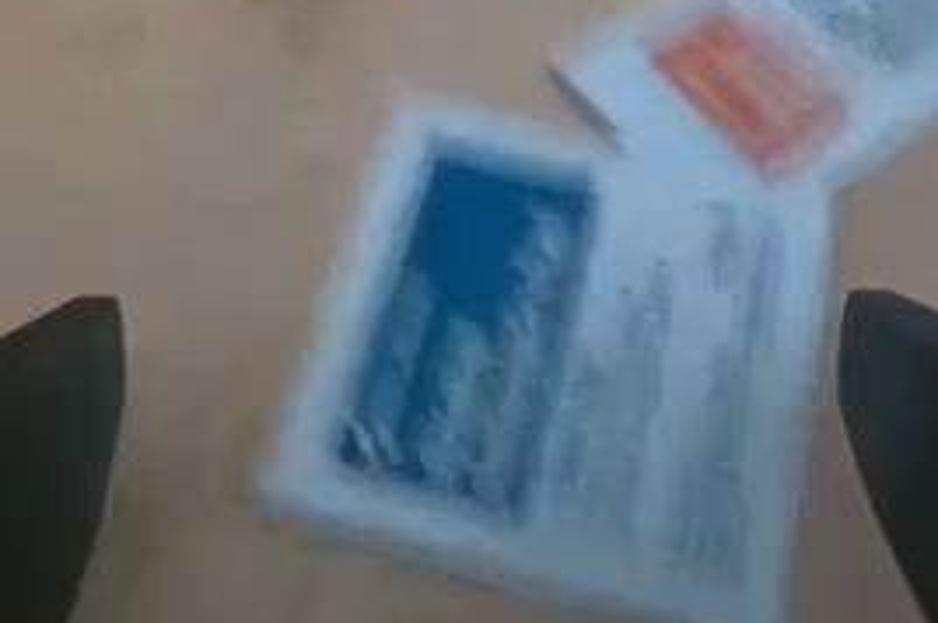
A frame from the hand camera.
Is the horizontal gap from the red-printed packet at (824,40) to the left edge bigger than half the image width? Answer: Yes
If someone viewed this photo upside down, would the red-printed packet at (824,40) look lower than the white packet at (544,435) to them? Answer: Yes
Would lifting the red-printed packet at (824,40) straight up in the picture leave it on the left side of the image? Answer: No
